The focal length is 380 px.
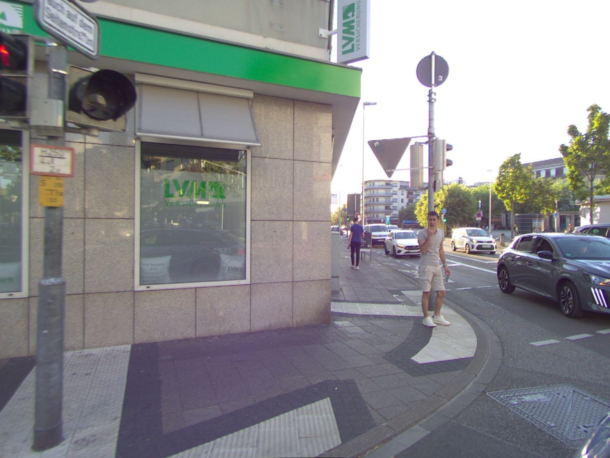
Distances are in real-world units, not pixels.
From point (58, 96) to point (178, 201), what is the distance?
2.39 meters

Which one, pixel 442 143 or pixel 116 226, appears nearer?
pixel 116 226

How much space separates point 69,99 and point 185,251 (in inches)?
105

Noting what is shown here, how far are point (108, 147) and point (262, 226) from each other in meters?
2.14

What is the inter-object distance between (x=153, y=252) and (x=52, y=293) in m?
1.15

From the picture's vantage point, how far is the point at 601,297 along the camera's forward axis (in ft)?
19.9

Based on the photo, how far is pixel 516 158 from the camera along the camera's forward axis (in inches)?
1167

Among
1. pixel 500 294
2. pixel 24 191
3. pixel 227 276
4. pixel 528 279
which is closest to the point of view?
pixel 24 191

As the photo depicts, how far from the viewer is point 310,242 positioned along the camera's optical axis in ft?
18.6

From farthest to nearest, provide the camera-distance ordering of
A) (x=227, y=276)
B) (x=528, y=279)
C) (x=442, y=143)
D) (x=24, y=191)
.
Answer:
(x=528, y=279), (x=442, y=143), (x=227, y=276), (x=24, y=191)

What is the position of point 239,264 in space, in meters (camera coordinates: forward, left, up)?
(5.34, 0.92, -0.48)

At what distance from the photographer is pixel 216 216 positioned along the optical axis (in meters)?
5.23

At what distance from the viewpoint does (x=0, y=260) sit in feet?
14.1

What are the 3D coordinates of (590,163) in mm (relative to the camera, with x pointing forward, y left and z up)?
(21508, -16600, 3690)

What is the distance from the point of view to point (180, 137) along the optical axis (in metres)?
4.36

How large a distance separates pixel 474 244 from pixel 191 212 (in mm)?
19831

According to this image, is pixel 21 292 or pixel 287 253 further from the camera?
pixel 287 253

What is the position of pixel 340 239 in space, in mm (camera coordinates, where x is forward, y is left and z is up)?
(8758, -816, -224)

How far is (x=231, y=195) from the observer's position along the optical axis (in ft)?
17.4

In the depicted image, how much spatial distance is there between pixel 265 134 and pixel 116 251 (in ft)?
8.01

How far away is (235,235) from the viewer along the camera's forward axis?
5296 millimetres

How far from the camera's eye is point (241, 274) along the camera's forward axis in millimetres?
5360
